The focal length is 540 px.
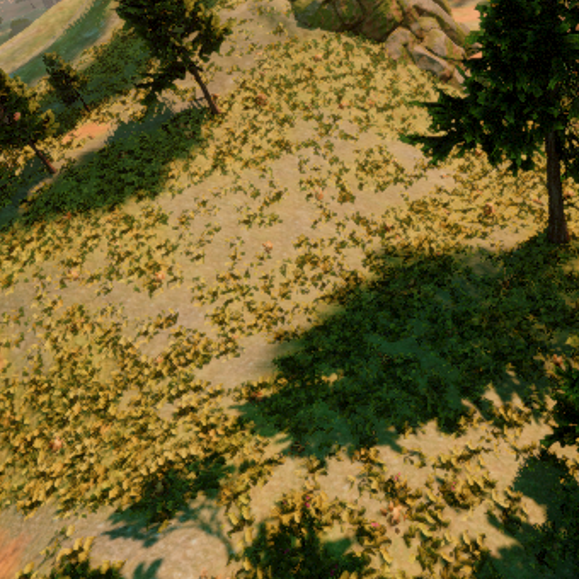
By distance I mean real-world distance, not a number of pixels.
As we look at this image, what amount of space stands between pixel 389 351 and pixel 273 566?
7160mm

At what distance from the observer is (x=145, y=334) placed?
20.2 meters

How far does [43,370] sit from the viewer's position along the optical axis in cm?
2051

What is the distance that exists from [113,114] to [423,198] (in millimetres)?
16732

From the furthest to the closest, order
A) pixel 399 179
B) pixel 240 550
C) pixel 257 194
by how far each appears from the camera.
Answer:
pixel 399 179 → pixel 257 194 → pixel 240 550

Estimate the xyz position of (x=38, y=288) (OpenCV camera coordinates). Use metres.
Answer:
(-9.41, -0.28, 22.04)

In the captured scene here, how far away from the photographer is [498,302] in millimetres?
19083

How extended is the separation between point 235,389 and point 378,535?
21.1 feet

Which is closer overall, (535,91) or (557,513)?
(557,513)

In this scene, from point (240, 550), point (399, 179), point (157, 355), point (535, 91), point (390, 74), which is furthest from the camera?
point (390, 74)

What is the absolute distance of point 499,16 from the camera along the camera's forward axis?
13.3 metres

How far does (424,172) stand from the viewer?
26813 millimetres

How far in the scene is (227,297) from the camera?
21106 mm

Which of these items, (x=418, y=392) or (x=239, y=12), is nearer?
(x=418, y=392)

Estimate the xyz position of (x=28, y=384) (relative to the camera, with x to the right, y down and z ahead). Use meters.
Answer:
(-8.77, 2.96, 20.38)

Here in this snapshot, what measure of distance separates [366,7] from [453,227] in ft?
50.2

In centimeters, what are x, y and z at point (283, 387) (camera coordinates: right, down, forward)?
(-8, 270, 1679)

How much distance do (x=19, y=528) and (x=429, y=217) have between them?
18.6m

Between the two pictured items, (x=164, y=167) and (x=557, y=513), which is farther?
(x=164, y=167)

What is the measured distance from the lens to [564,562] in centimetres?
1221

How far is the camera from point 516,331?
17.7 meters

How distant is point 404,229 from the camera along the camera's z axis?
24.2 metres

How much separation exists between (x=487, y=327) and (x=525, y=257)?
4.73 metres
